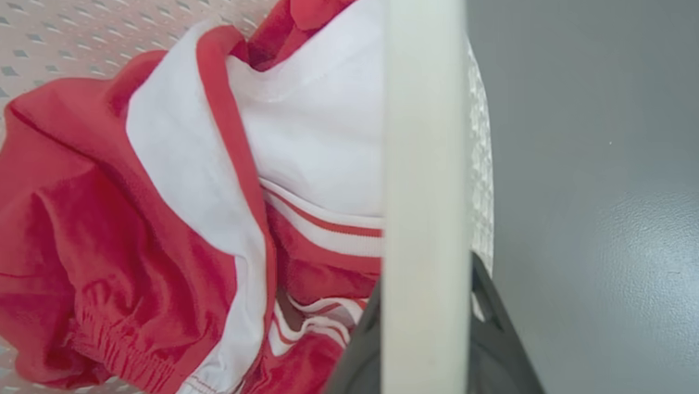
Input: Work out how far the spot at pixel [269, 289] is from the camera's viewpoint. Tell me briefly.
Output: 0.197 m.
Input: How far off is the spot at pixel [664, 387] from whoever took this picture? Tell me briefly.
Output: The depth is 0.187 m.
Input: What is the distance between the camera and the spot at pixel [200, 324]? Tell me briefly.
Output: Approximately 0.204 m.
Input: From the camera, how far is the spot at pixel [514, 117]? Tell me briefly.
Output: Roughly 0.228 m.
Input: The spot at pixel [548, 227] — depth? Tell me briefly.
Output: Its depth is about 0.216 m.
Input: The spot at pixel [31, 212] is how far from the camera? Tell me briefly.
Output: I'd estimate 0.199 m.
